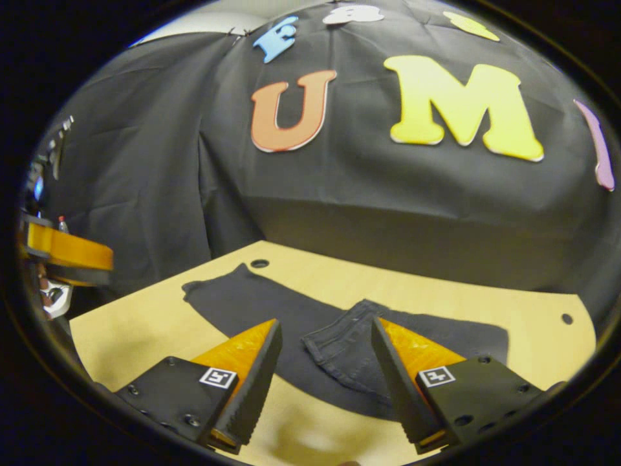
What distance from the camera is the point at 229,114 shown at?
605mm

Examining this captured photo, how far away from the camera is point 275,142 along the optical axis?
0.570m

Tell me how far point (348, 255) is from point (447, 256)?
0.887 ft

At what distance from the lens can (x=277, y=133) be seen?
1.832 ft

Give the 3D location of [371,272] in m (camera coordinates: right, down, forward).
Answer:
(0.165, 0.120, 0.533)

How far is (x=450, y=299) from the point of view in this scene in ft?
1.254

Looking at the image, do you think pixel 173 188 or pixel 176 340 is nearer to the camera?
pixel 176 340

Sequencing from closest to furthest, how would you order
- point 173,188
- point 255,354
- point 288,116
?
point 255,354 → point 288,116 → point 173,188

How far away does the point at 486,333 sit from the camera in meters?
0.217

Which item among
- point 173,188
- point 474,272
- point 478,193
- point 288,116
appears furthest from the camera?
point 173,188

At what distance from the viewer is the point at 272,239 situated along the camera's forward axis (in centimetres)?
72.6

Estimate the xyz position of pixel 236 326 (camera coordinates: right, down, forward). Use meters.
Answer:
(-0.139, 0.191, 0.326)

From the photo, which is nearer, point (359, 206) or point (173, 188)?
point (359, 206)

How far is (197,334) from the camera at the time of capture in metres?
0.307

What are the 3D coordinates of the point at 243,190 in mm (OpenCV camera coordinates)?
(-232, -166, 676)

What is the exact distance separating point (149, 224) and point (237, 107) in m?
0.621

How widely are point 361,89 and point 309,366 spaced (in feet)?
2.176

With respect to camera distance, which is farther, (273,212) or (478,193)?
(273,212)

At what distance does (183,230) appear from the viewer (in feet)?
2.295

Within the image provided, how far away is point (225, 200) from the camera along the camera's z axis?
74.8 cm

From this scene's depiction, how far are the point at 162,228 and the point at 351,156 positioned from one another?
2.413ft

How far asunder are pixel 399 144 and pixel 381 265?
0.356 meters

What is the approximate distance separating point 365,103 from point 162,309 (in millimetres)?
753
